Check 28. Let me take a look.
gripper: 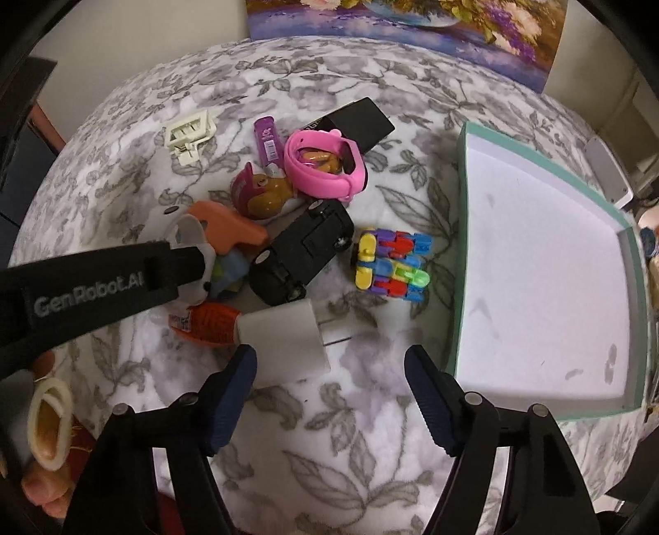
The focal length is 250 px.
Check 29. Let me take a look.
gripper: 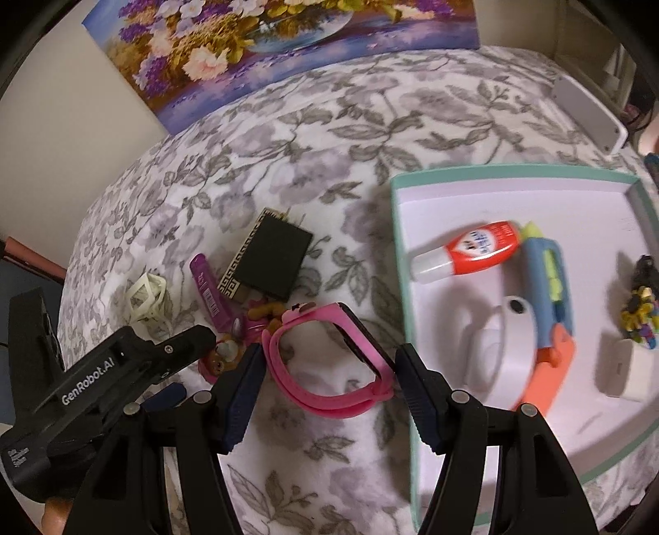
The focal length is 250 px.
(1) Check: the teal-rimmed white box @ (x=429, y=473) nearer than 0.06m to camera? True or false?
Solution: false
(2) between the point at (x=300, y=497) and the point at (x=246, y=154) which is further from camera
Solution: the point at (x=246, y=154)
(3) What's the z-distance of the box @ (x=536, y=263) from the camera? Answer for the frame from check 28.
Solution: 0.155m
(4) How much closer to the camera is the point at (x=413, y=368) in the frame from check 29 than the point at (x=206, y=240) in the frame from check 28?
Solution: 0.043m
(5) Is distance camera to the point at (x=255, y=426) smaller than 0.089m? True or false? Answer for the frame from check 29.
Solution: false
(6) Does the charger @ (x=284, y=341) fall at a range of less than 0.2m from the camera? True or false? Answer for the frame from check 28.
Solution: true
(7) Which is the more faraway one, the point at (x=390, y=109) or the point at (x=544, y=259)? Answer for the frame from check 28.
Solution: the point at (x=390, y=109)
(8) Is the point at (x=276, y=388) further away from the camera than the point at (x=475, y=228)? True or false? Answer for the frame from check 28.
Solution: false
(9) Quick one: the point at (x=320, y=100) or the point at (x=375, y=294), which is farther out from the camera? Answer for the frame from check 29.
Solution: the point at (x=320, y=100)
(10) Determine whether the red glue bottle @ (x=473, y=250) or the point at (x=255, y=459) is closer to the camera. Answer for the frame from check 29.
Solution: the red glue bottle @ (x=473, y=250)
